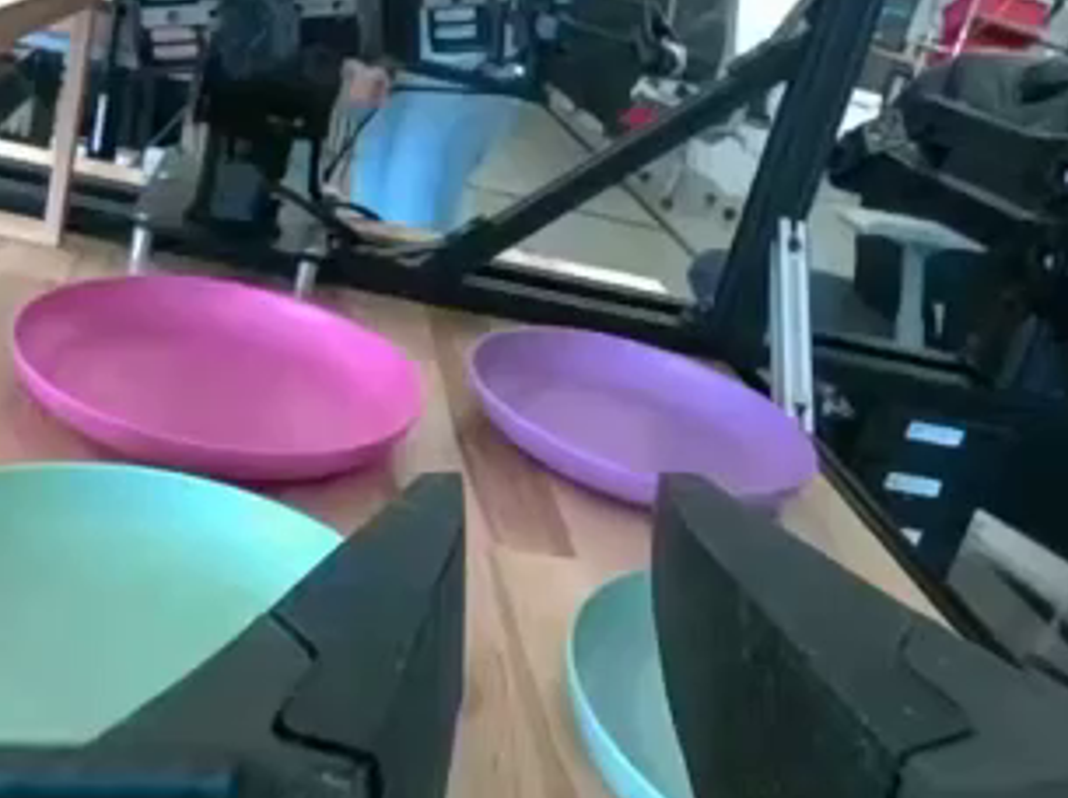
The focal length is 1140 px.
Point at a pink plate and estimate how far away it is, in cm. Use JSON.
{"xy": [201, 372], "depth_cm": 58.4}
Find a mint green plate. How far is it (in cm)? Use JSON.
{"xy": [8, 596], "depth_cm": 37.7}
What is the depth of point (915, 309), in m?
2.091
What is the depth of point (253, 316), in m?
0.636
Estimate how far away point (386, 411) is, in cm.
56.9
